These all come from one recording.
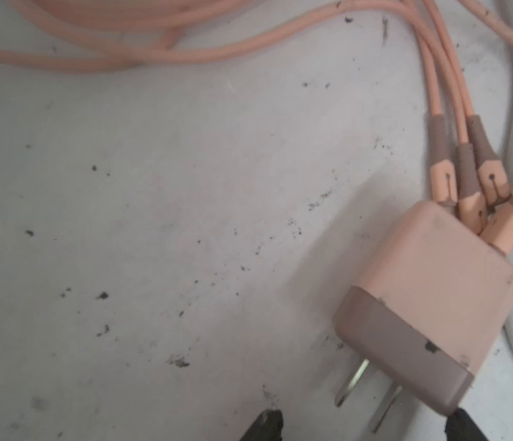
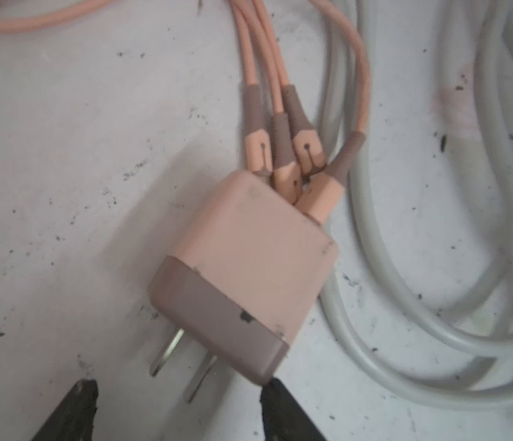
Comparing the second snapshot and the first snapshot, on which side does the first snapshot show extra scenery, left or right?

left

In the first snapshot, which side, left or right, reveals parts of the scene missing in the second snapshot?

left

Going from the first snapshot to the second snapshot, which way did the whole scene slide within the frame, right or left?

left

